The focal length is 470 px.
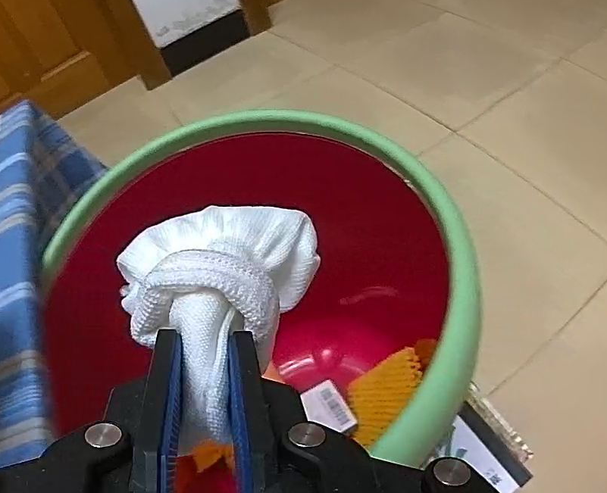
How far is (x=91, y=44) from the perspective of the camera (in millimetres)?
1538

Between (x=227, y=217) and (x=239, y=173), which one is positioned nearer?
(x=227, y=217)

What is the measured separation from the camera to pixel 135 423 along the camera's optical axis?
0.080m

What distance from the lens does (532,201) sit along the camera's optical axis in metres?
0.864

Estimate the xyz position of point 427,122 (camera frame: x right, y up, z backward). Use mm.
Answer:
(312, 295, -1094)

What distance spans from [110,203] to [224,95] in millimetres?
1218

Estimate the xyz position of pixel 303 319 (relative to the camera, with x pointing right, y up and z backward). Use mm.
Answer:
(1, -64, -413)

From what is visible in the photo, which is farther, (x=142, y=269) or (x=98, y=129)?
(x=98, y=129)

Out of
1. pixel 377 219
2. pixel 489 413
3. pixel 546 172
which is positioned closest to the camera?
pixel 377 219

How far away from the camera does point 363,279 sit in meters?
0.350

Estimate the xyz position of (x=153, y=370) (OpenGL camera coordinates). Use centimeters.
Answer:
(-3.0, -2.6, -9.2)

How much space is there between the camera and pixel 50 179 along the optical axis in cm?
34.8

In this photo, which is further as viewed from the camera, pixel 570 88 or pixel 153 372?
pixel 570 88

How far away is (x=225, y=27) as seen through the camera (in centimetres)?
158.1

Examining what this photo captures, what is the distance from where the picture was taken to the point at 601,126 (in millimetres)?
942

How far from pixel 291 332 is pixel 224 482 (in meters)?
0.145

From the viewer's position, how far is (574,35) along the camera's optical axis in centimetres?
119.7

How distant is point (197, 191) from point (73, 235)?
8.6 cm

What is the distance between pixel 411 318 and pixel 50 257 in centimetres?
25.5

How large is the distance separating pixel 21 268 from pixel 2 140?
190 mm

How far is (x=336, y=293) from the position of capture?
1.261 ft

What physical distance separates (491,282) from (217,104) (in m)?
0.982

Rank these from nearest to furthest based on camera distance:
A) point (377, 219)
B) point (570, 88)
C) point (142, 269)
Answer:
point (142, 269), point (377, 219), point (570, 88)
